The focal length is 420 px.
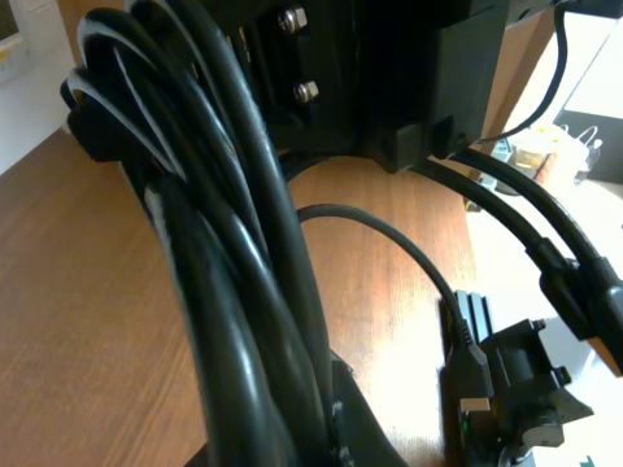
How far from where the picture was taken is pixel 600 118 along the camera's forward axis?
7.368 ft

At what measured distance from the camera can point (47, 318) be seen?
20.38 inches

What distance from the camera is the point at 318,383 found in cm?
6.9

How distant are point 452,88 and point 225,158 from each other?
0.074m

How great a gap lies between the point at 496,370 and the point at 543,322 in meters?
0.058

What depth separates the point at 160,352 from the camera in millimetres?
500

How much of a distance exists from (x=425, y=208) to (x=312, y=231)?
8.84 inches

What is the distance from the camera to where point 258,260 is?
6.9 centimetres

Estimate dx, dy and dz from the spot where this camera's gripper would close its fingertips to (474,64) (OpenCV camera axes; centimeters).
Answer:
(4.6, -8.1, 2.1)

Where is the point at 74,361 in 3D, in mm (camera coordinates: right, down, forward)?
(-272, 147, 479)

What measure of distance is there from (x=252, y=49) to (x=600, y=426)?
1639 mm

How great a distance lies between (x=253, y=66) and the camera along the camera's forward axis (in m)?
0.125

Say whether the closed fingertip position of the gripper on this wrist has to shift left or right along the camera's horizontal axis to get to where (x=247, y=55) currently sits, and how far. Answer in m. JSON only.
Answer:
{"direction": "left", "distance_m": 0.018}

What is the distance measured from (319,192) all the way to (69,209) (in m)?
0.414

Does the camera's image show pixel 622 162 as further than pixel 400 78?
Yes

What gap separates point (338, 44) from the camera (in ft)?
0.386

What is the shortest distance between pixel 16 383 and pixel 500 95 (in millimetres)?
828

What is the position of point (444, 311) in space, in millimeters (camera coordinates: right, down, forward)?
(186, 110, 590)

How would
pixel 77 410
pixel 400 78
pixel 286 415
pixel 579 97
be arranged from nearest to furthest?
pixel 286 415, pixel 400 78, pixel 77 410, pixel 579 97

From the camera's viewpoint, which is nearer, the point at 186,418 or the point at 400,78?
the point at 400,78

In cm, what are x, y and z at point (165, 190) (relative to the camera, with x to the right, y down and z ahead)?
(-2.7, -0.8, 7.6)

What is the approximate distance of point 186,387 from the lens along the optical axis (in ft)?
1.542

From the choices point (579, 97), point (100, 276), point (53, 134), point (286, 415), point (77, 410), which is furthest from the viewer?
point (579, 97)

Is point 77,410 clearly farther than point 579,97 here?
No

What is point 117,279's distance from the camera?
0.573 m

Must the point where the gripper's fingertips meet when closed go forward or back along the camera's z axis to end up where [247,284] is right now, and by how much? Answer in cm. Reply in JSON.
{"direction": "back", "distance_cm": 2.7}

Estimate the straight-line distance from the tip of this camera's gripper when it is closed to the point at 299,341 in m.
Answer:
0.031
